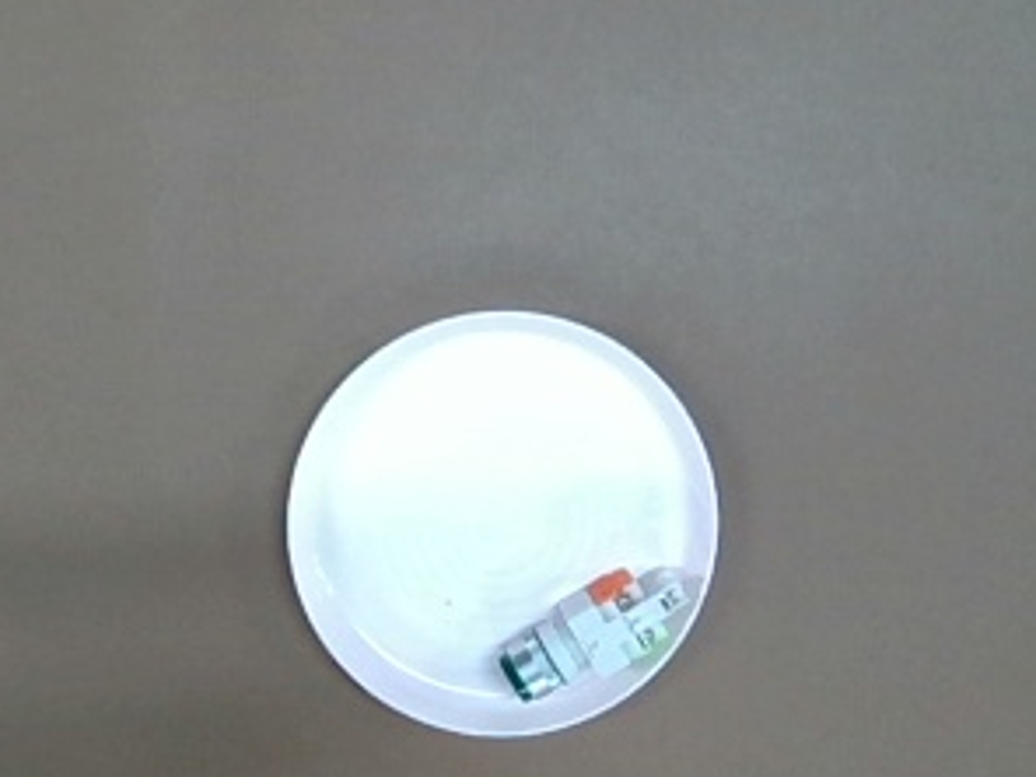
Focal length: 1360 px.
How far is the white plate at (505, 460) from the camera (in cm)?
58.6
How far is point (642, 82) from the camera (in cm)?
57.1
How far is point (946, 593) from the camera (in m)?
0.595
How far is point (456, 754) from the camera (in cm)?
61.3
